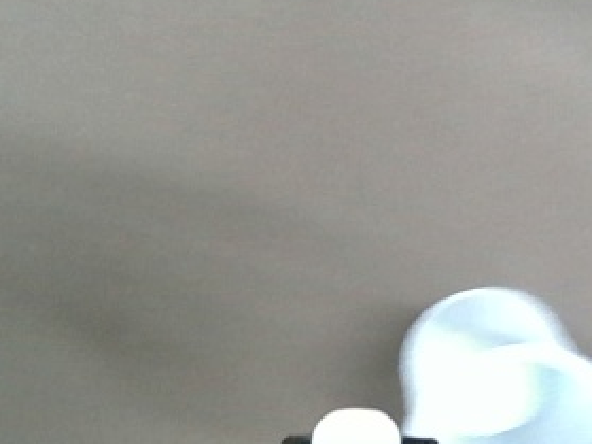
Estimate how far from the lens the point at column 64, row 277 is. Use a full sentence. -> Measured from the camera, the point at column 64, row 277 is 43.6 cm away.
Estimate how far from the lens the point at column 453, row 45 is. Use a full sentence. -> Measured from the camera, the point at column 453, row 45 is 39.4 cm away.
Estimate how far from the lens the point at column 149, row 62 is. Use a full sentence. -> Measured from the camera, the point at column 149, row 62 is 41.0 cm away.
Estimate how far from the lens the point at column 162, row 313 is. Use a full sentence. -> Measured from the camera, the point at column 162, row 313 is 43.4 cm away.
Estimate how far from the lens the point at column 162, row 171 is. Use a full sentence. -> Measured from the camera, the point at column 162, row 171 is 42.0 cm away.
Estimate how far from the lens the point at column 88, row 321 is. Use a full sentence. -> Measured from the camera, the point at column 88, row 321 is 43.9 cm away.
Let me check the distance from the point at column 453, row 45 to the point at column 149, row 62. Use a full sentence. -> distance from the point at column 453, row 45 to the point at column 149, row 62 is roughly 14.8 cm
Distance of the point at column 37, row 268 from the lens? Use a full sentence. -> From the viewpoint of this photo, the point at column 37, row 268 is 43.6 cm away.
